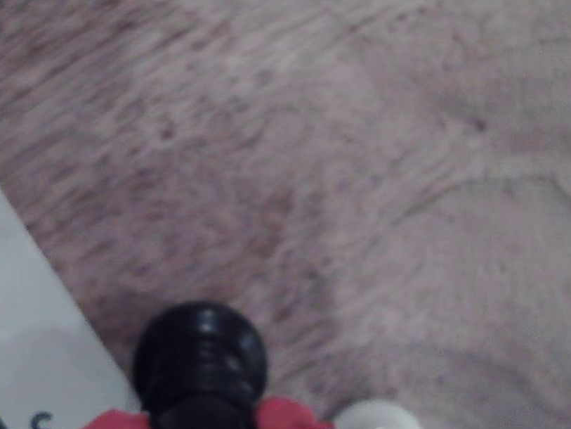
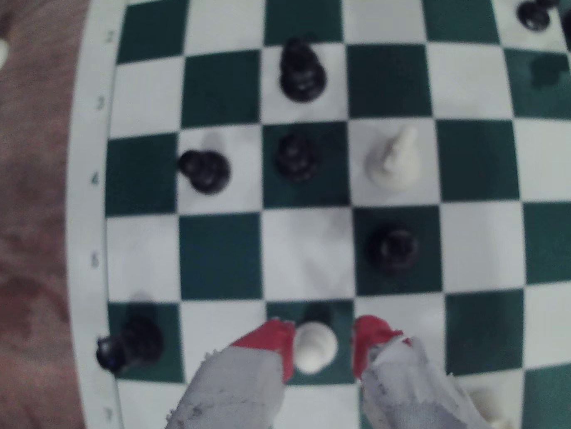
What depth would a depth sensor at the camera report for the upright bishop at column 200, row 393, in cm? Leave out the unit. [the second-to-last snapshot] 11.4
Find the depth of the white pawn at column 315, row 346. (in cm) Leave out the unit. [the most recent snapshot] 19.0
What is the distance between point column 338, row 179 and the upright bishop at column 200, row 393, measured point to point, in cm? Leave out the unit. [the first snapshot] 5.4
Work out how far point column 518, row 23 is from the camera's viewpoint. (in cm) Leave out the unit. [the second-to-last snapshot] 16.4
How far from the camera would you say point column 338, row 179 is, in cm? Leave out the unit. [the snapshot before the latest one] 15.3
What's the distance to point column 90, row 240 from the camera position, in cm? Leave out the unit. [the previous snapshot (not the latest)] 14.5
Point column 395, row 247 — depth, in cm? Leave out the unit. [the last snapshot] 18.8
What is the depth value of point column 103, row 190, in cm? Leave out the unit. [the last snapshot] 21.6
